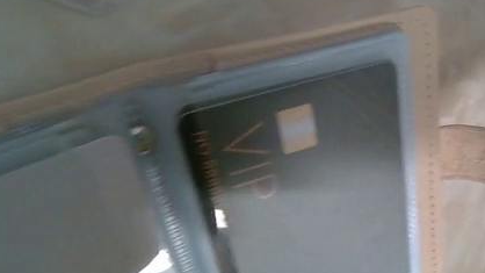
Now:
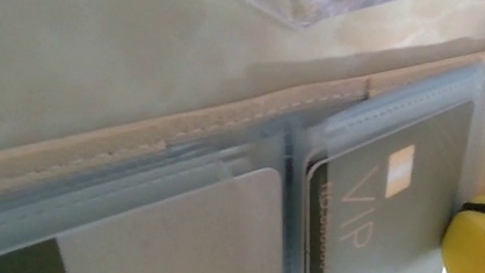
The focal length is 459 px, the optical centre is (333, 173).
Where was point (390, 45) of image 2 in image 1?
[213, 22]
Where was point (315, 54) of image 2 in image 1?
[127, 35]
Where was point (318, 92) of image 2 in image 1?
[141, 71]
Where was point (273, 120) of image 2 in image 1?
[96, 99]
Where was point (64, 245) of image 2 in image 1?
out of view
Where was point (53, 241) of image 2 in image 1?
out of view
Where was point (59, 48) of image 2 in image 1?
out of view
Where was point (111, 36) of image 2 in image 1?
out of view
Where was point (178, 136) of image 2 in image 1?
out of view
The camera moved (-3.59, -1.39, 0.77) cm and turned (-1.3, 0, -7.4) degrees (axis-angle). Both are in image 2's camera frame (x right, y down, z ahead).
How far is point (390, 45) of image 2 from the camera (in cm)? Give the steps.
Same point in image 1: (213, 22)
Lens distortion: small
Corrected for the turn = (213, 22) rotated by (1.3, 0, 7.4) degrees = (233, -4)
Shift in x = 233 - 390 = -157 px
Pixels from centre = 233 - 333 = -100 px
Depth = (focal length × move right - pixels from centre × move ahead) / shift = (459 × (-3.59) - (-100) × 0.77) / (-157) = (-1647.81 - (-77)) / (-157) = -1570.81 / (-157) = 10.0 cm
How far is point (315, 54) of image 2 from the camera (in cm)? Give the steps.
Same point in image 1: (127, 35)
Lens distortion: small
Corrected for the turn = (127, 35) rotated by (1.3, 0, 7.4) degrees = (146, -2)
Shift in x = 146 - 315 = -169 px
Pixels from centre = 146 - 333 = -187 px
Depth = (focal length × move right - pixels from centre × move ahead) / shift = (459 × (-3.59) - (-187) × 0.77) / (-169) = (-1647.81 - (-143.99)) / (-169) = -1503.82 / (-169) = 8.9 cm
